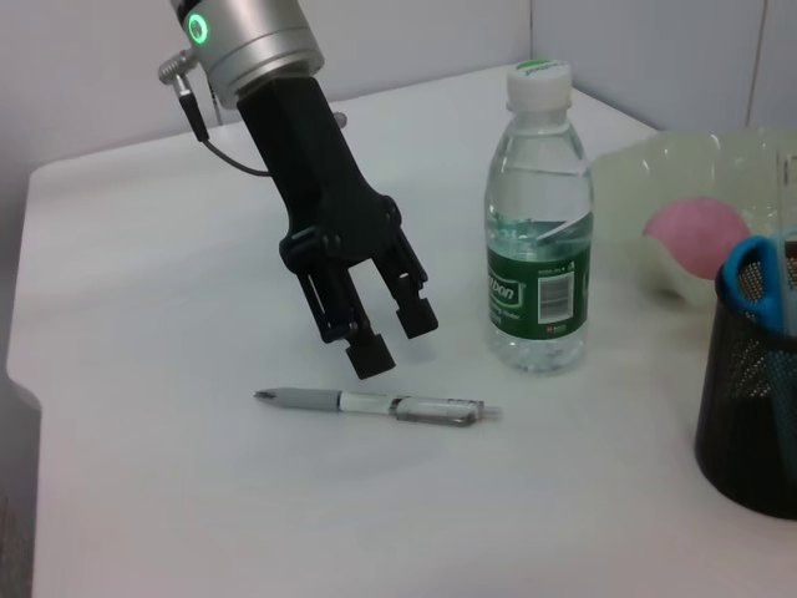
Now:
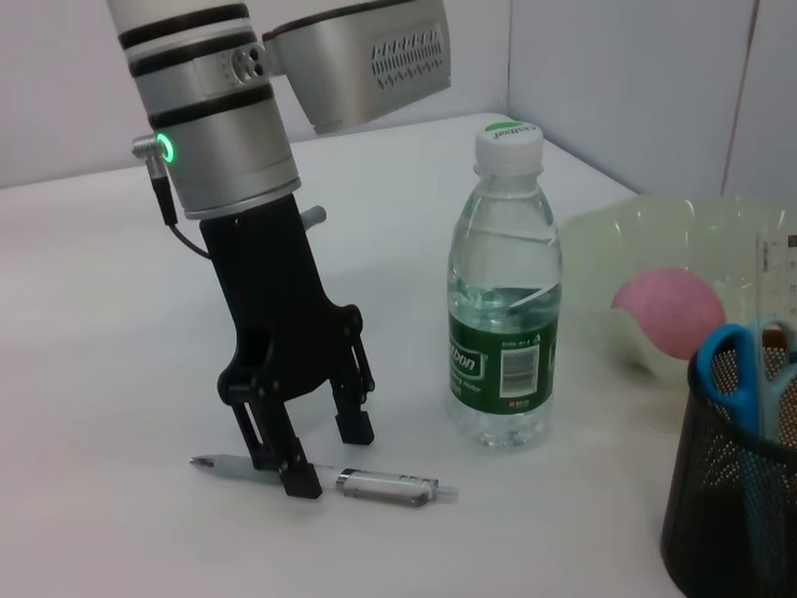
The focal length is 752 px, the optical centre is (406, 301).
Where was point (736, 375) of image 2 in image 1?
[761, 286]
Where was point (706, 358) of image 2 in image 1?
[732, 269]
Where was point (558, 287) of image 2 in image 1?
[590, 216]
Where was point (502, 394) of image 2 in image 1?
[540, 320]
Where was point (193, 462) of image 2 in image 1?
[257, 396]
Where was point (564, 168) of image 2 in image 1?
[590, 112]
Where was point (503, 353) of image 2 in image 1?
[540, 280]
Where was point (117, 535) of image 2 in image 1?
[195, 460]
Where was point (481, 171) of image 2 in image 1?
[513, 107]
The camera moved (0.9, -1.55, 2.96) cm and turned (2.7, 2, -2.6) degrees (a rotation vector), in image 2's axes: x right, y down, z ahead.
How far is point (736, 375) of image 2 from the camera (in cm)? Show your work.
Match in image 1: (761, 286)
Lens distortion: small
Without the rotation = (761, 286) rotated by (-2.7, -2, 2.6) degrees = (729, 337)
Shift in y = 337 - 375 = -38 px
Pixels from centre = 337 - 301 = 36 px
Depth = (focal length · move down - pixels from centre · move ahead) / shift = (752 · (-1.55) - 36 · 2.96) / (-38) = (-1165.6 - 106.56) / (-38) = -1272.16 / (-38) = 33.5 cm
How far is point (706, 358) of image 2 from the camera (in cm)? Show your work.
Match in image 1: (732, 269)
Lens distortion: small
Without the rotation = (732, 269) rotated by (-2.7, -2, 2.6) degrees = (701, 319)
Shift in y = 319 - 358 = -39 px
Pixels from centre = 319 - 301 = 18 px
Depth = (focal length · move down - pixels from centre · move ahead) / shift = (752 · (-1.55) - 18 · 2.96) / (-39) = (-1165.6 - 53.28) / (-39) = -1218.88 / (-39) = 31.3 cm
